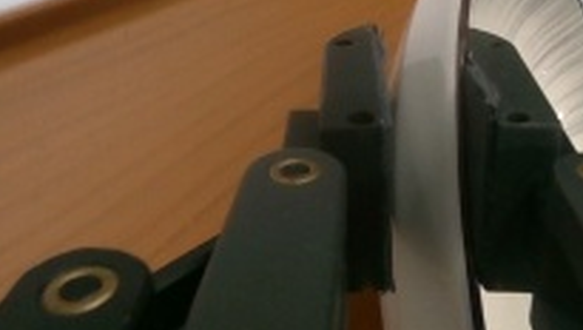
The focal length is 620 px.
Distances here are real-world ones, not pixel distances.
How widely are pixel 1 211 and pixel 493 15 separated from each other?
14.2 centimetres

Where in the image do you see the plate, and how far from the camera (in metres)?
(430, 226), 0.087 metres

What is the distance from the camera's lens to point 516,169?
81 mm

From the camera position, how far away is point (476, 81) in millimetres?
92

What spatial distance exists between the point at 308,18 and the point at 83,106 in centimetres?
9.0

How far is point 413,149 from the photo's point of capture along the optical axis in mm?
93

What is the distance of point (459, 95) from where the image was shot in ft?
0.295

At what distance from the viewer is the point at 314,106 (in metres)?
0.214

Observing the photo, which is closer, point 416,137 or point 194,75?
point 416,137

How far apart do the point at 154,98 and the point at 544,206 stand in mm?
136

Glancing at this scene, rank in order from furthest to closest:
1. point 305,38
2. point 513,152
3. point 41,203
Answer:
1. point 305,38
2. point 41,203
3. point 513,152

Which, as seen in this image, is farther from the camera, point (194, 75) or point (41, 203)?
point (194, 75)

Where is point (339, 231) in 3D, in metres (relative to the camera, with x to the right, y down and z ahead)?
(0.005, 0.007, 0.067)

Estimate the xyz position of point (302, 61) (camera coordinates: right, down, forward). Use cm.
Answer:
(0.5, -3.7, 22.0)

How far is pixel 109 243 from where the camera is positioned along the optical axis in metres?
0.167

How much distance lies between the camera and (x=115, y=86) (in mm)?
184

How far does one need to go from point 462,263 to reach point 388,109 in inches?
0.98

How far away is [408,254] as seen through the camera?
0.297 ft
